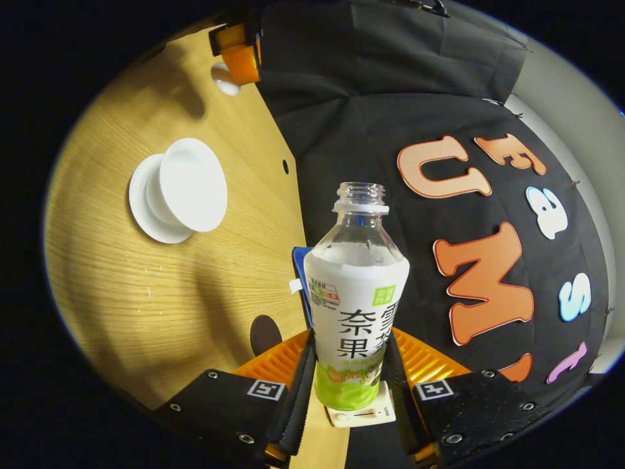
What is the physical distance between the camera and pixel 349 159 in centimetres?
68.4

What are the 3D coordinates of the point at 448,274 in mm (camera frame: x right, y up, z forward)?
(356, -121, 457)

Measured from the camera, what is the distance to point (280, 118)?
737 mm

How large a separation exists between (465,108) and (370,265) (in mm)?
940

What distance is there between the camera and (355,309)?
3.42 inches

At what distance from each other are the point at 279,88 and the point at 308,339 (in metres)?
0.990

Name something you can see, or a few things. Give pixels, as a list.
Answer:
- uncapped water bottle (357, 293)
- teacup (191, 184)

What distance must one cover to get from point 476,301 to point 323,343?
534 millimetres

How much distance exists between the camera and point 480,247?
44.7 centimetres

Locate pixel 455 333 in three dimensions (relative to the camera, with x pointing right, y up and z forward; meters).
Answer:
(0.362, -0.298, 0.395)

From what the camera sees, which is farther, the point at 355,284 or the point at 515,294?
the point at 515,294

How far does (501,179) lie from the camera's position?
496 millimetres

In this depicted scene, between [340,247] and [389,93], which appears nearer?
[340,247]

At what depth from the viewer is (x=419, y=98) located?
0.576 meters

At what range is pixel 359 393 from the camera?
0.102m

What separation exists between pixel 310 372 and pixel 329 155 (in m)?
0.736

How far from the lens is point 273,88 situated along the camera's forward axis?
0.696m
